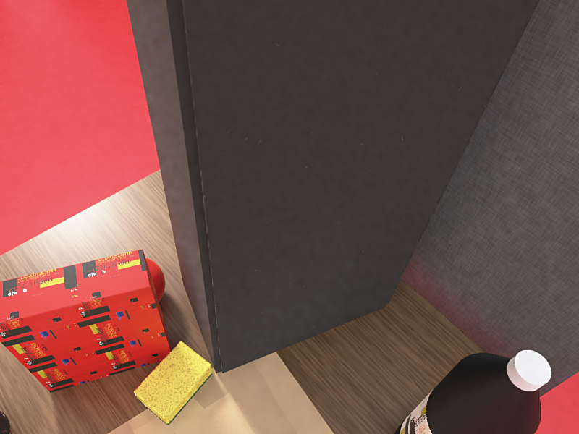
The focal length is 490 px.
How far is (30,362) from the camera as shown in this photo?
587 millimetres

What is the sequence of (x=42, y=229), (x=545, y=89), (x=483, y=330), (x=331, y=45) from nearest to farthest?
(x=331, y=45), (x=545, y=89), (x=483, y=330), (x=42, y=229)

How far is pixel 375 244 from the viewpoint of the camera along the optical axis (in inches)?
23.18

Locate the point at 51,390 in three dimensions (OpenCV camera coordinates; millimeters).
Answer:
(-321, 235, 666)

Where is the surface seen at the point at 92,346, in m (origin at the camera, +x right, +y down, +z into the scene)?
(-0.242, 0.159, 0.606)

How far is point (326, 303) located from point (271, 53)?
16.66 inches

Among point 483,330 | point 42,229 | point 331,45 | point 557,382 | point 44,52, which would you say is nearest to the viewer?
point 331,45

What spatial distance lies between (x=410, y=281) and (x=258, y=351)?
0.330 meters

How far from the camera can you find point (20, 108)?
205.5 cm

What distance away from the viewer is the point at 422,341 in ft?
2.475

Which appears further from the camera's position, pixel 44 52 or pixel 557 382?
pixel 44 52

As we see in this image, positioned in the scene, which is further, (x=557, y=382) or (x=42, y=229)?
(x=42, y=229)

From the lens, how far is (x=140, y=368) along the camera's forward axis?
69.8cm

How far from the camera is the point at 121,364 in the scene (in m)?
0.673

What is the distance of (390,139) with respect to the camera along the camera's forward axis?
0.435 meters

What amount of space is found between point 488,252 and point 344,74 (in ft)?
1.494

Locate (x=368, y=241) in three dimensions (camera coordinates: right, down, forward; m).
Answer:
(0.092, 0.028, 0.574)

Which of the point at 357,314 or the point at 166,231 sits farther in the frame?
the point at 166,231

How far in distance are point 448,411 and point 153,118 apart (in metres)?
0.401

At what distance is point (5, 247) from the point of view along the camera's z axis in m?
1.648

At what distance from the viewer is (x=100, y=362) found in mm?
647

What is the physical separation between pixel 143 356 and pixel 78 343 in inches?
4.33

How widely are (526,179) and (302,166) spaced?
0.329 meters
